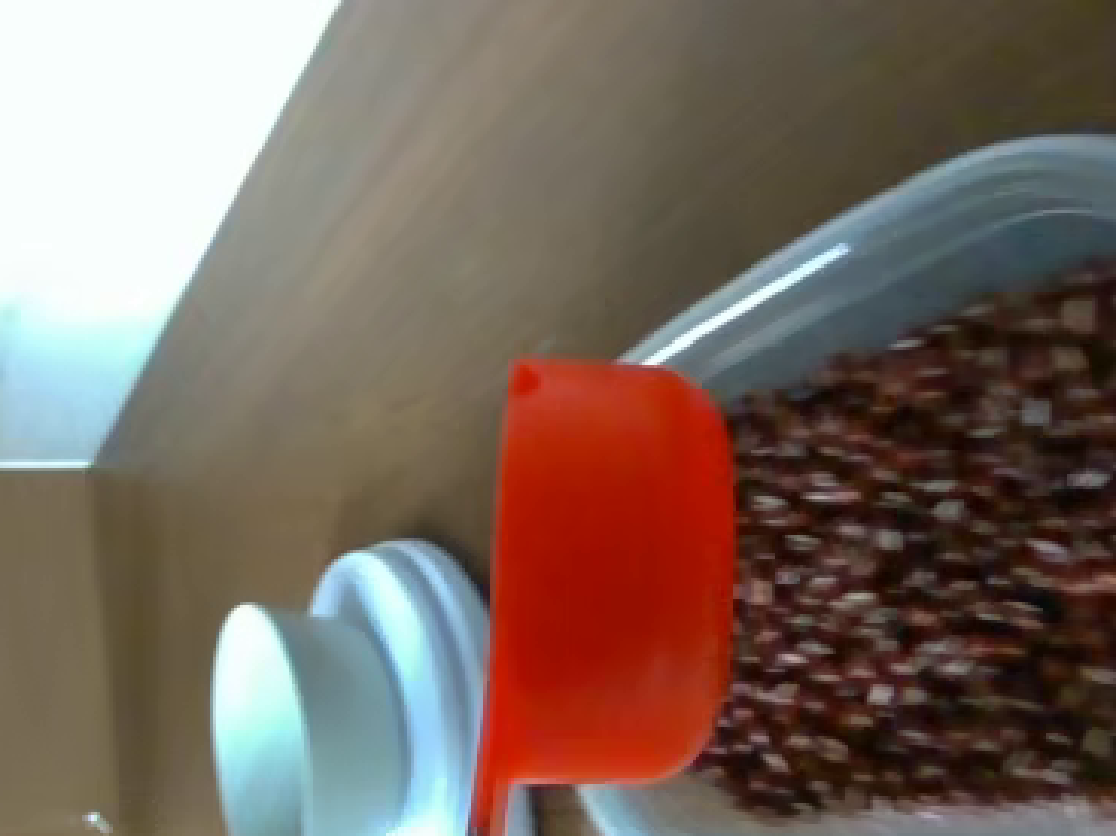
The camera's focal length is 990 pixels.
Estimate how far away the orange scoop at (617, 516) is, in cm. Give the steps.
Physical size ≈ 4.8 cm
Opposite edges: (597, 782), (629, 366)
Apparent size = √((629 - 597)² + (782 - 366)²) = 417 px
Depth = focal length · physical size / apparent size = 990 · 4.8 / 417 = 11.4 cm
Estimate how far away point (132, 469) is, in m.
0.993
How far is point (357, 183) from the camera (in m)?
0.505
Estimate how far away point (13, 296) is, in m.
0.776
